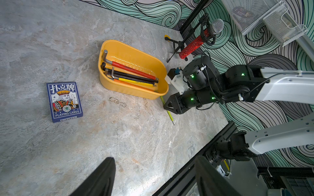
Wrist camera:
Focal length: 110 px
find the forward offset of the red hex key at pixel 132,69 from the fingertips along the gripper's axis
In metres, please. 0.364 m
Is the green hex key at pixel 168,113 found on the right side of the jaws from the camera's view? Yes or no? yes
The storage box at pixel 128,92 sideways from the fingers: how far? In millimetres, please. left 90 mm
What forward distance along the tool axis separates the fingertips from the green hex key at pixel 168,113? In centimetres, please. 31.0 cm
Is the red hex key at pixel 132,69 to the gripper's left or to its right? left
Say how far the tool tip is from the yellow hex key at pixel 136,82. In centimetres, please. 36.2 cm
